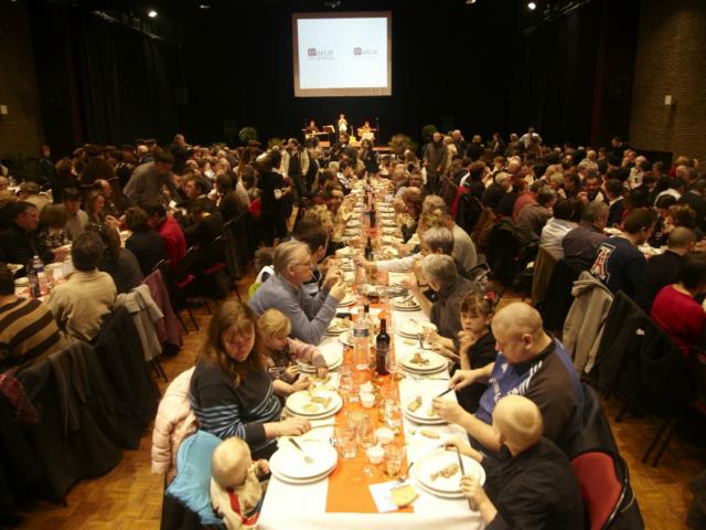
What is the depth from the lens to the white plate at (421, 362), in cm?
308.4
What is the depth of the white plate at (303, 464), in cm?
228.3
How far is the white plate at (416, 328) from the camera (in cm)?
357.4
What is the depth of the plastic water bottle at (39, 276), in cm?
479.7
